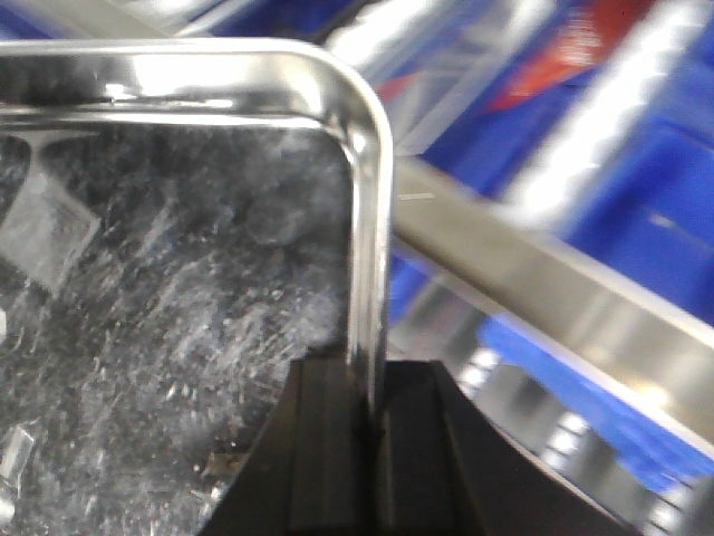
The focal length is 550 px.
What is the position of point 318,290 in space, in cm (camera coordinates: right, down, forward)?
(-0.9, 1.0, 13.1)

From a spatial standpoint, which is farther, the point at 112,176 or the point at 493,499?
the point at 112,176

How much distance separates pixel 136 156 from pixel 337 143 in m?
0.048

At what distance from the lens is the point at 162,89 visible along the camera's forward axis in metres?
0.135

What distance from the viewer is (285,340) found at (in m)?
0.129

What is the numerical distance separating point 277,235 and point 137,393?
50mm

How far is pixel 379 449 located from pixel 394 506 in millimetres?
13

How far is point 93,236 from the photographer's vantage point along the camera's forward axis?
133 mm

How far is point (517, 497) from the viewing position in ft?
0.234

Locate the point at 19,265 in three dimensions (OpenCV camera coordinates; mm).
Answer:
(-81, 4, 134)

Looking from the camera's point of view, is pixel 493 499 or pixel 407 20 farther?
pixel 407 20

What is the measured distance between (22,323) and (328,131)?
0.283ft

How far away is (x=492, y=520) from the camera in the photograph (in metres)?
0.066

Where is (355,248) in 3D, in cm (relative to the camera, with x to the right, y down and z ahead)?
(0.0, 0.0, 14.8)

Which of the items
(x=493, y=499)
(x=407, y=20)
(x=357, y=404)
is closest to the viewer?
(x=493, y=499)

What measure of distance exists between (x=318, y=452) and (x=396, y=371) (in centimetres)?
2.8

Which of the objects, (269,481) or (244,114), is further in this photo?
(244,114)

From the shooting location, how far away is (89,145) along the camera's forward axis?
134 mm

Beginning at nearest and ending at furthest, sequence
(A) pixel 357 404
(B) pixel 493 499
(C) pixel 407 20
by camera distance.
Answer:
(B) pixel 493 499
(A) pixel 357 404
(C) pixel 407 20

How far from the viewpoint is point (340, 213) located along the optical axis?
0.142 m

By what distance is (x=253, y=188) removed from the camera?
0.131 meters

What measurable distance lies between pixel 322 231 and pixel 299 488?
69mm

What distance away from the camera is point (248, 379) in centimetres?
13.0
